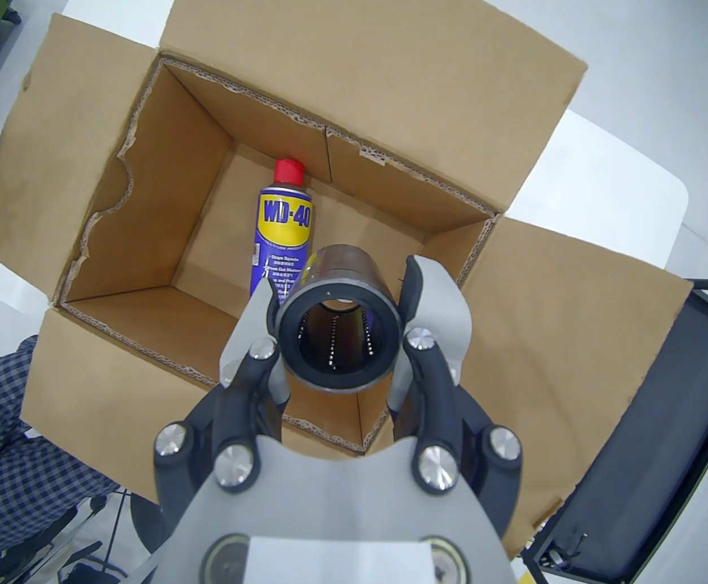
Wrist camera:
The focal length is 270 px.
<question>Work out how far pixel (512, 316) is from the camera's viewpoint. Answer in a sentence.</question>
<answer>I'd say 195 millimetres.</answer>
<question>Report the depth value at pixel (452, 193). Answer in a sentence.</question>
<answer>It's roughly 205 millimetres from the lens.</answer>
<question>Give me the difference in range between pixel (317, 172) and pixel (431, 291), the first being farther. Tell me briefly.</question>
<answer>by 218 millimetres</answer>
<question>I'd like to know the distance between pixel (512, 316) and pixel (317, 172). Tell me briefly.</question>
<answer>Roughly 262 millimetres in a straight line.</answer>
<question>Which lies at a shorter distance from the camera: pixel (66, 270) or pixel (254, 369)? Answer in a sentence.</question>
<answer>Pretty sure it's pixel (254, 369).</answer>
